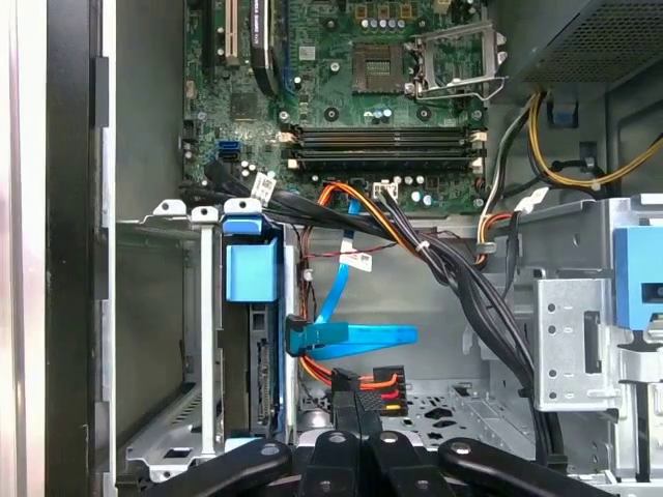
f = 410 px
In this image, the depth of the spot at (259, 463) is roughly 10 centimeters.
In this image, the depth of the spot at (142, 58) is roughly 25 centimeters.
In this image, the depth of the spot at (652, 245) is roughly 18 centimeters.
In this image, the depth of the spot at (584, 461) is roughly 21 centimeters.
In this image, the depth of the spot at (617, 374) is roughly 19 centimeters.
In this image, the depth of the spot at (214, 398) is roughly 19 centimeters.
The camera sees the spot at (269, 346) at a depth of 20 centimeters.
As the crow flies, the spot at (584, 461) to the spot at (269, 346) is 17 centimeters.
